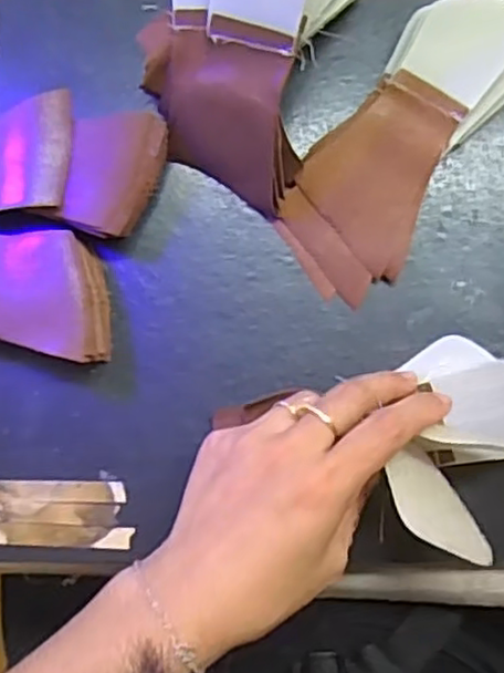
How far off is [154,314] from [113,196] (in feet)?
0.211

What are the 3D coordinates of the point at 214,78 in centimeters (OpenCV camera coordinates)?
(-1.8, -12.4, 34.5)

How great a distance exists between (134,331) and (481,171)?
0.205 meters

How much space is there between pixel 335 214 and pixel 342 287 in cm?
3.9

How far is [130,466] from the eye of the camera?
378mm

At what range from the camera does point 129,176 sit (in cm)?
36.1

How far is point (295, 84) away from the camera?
395 mm

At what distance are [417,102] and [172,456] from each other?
8.73 inches

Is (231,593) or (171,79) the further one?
(171,79)

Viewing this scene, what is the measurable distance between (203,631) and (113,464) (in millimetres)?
107

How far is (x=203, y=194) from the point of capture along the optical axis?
39.1cm

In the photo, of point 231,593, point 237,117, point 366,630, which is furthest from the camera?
point 366,630

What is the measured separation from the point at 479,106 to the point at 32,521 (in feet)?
1.006

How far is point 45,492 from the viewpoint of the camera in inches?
14.79

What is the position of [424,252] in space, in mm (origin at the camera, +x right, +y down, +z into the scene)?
(92, -45, 386)

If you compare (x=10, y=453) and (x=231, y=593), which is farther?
(x=10, y=453)

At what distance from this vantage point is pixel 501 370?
358mm

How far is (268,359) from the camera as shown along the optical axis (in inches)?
15.07

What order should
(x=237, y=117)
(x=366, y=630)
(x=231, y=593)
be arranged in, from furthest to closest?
(x=366, y=630)
(x=237, y=117)
(x=231, y=593)

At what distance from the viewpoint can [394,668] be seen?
0.369m

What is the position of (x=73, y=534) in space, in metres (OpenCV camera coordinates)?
(-0.088, 0.097, 0.372)

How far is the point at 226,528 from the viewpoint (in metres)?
0.312
